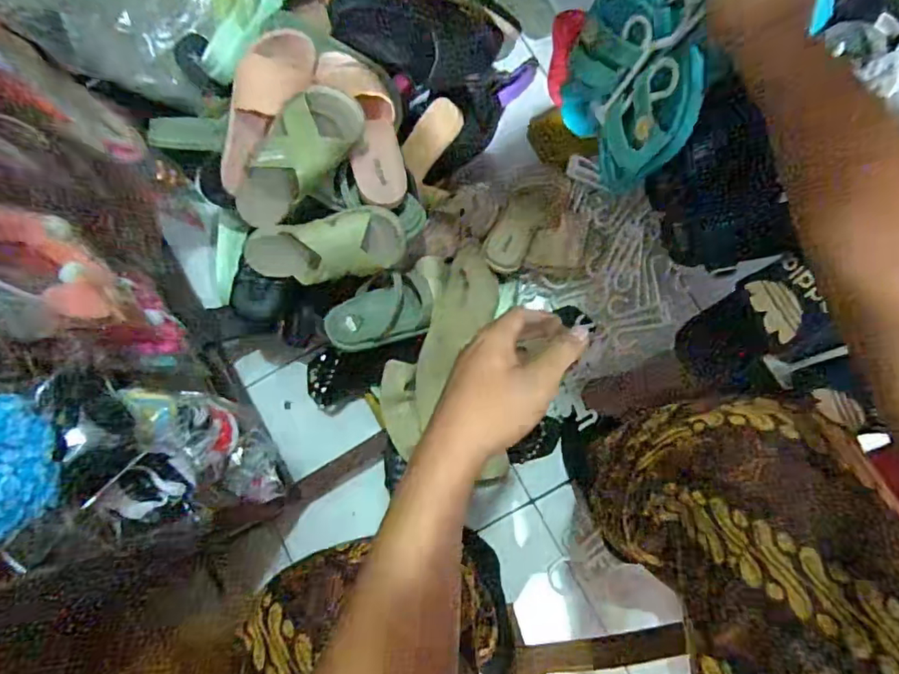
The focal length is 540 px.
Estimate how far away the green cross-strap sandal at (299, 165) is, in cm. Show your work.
Endpoints: (347, 95), (246, 223)
True span ≈ 20.4 cm
Span in the image = √((347 − 246)² + (223 − 95)²) = 163 px
Distance from the camera = focal length × true span ÷ span in the image = 540 × 20.4 ÷ 163 = 67.6 cm
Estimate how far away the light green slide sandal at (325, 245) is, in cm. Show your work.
Endpoints: (249, 266), (404, 232)
True span ≈ 20.8 cm
Span in the image = √((404 − 249)² + (266 − 232)²) = 159 px
Distance from the camera = focal length × true span ÷ span in the image = 540 × 20.8 ÷ 159 = 70.6 cm
